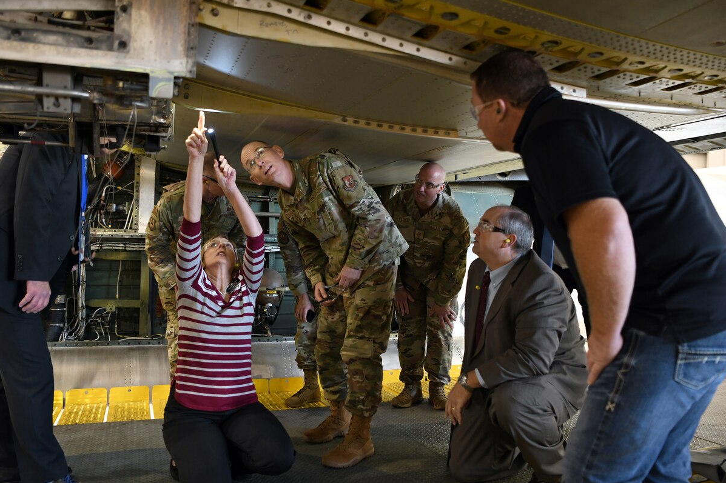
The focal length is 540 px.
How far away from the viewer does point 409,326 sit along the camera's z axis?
4.75m

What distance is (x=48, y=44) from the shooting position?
6.91 feet

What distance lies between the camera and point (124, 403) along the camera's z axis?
4.73 m

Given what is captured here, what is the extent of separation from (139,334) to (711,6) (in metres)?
6.50

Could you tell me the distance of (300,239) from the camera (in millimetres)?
3908

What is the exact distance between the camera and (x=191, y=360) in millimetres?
2531

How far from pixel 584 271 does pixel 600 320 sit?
0.14 metres

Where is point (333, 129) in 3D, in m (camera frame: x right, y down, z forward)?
(-0.23, -0.87, 4.16)

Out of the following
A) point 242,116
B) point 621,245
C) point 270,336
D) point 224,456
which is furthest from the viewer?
point 270,336

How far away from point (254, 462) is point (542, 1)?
243 cm

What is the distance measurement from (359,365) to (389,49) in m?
1.83

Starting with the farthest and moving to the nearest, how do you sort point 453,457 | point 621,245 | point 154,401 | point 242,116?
1. point 154,401
2. point 242,116
3. point 453,457
4. point 621,245

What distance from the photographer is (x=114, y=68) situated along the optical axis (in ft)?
7.14

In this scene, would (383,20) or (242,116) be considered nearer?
(383,20)

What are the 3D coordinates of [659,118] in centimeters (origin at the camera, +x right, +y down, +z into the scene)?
(219, -91, 396)

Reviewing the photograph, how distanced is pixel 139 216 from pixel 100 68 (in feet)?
13.9

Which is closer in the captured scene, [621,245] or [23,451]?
[621,245]

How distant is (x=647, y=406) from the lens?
4.64ft

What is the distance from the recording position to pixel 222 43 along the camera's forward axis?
262 cm

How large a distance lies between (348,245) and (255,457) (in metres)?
1.51

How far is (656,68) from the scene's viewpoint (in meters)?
3.03

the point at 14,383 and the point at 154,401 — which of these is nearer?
the point at 14,383

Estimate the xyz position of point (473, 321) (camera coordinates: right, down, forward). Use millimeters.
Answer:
(643, 464, 3106)
